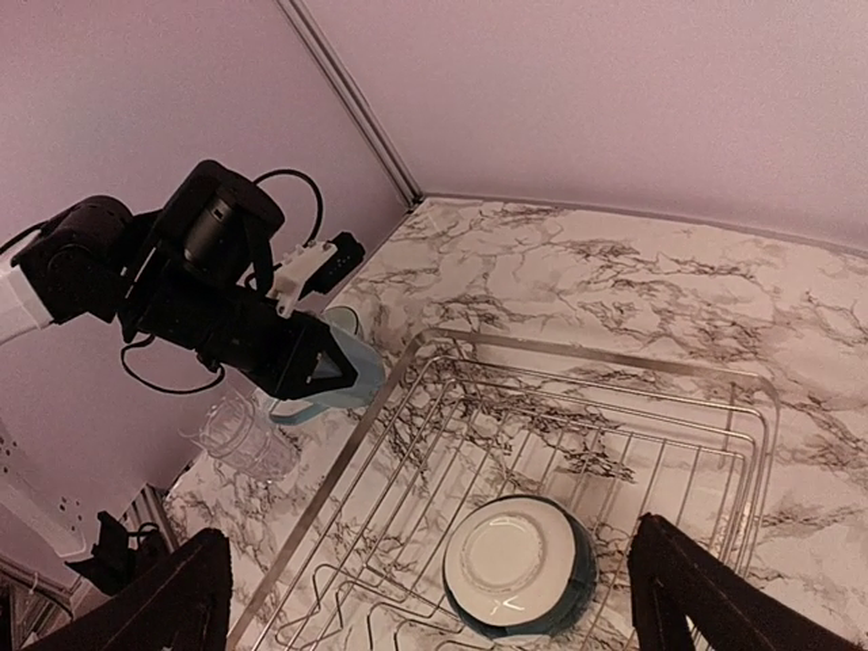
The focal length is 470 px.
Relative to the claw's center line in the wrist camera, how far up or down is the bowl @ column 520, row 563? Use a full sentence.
The TCP, moving up or down in the tool frame to center on the bowl, needs to go 16.5cm down.
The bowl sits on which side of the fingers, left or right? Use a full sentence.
With the gripper as reference, the bowl sits to the right.
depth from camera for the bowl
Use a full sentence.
From the look of it, the bowl is 26.5cm from the camera.
